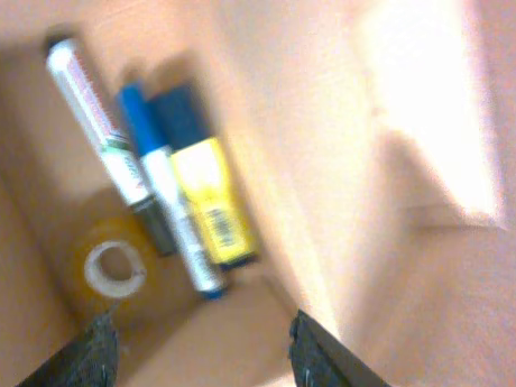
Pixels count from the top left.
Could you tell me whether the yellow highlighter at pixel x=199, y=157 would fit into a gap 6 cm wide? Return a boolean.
True

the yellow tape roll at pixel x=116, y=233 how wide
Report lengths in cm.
5

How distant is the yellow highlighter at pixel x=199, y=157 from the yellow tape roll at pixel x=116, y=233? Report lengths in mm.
68

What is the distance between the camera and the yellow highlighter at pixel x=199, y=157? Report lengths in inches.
8

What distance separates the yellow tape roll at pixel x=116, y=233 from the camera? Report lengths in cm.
22

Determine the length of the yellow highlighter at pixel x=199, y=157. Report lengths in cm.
11

